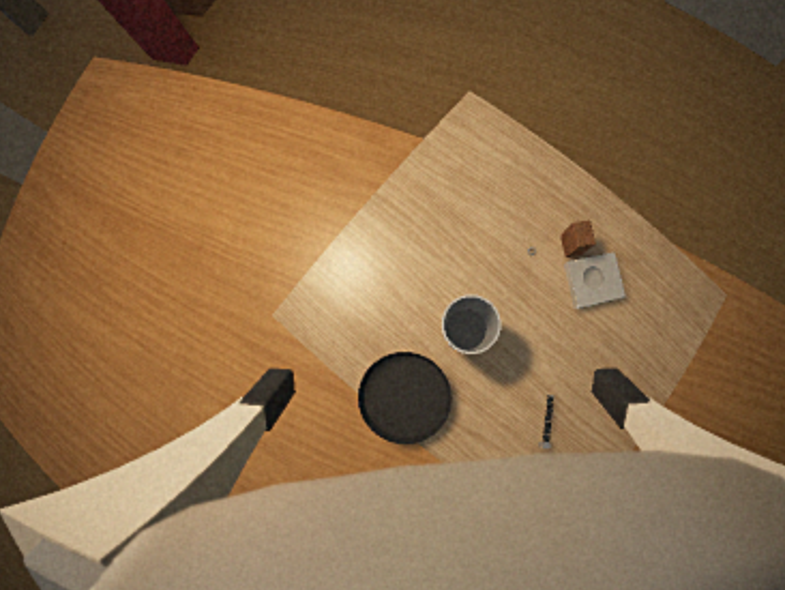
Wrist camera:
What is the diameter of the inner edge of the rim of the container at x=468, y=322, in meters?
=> 0.06
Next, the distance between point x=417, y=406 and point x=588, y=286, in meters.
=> 0.27
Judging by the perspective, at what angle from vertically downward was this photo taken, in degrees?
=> 10
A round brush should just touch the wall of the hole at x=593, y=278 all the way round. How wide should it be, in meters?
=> 0.03
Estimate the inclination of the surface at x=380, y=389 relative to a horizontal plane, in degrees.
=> 0
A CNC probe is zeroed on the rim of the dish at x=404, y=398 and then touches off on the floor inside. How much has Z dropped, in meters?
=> 0.02
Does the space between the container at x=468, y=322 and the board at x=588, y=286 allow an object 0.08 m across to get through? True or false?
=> true
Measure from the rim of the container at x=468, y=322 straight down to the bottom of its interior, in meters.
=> 0.09
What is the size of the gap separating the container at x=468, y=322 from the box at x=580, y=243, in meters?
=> 0.13
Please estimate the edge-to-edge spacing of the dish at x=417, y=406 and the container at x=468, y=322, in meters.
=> 0.03
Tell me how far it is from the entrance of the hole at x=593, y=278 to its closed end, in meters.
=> 0.01
